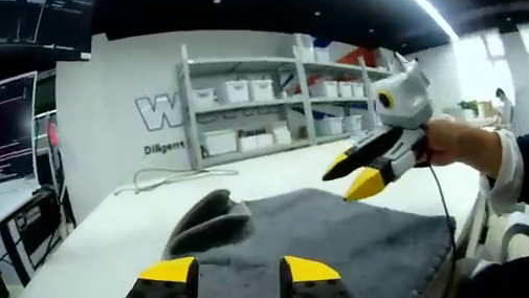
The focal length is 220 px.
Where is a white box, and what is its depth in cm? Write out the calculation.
Pixel: (232, 91)
Edges: (216, 93), (248, 90)
Size in the image = sqrt((248 - 216)^2 + (93 - 90)^2) = 32 px
True size ≈ 36.9 cm
Distance from the camera = focal length * true size / size in the image = 220 * 36.9 / 32 = 253.7 cm
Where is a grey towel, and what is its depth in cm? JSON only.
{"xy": [386, 252], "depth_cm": 19.0}
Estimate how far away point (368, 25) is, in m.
3.08
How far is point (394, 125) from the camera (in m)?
0.24
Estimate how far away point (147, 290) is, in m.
0.07
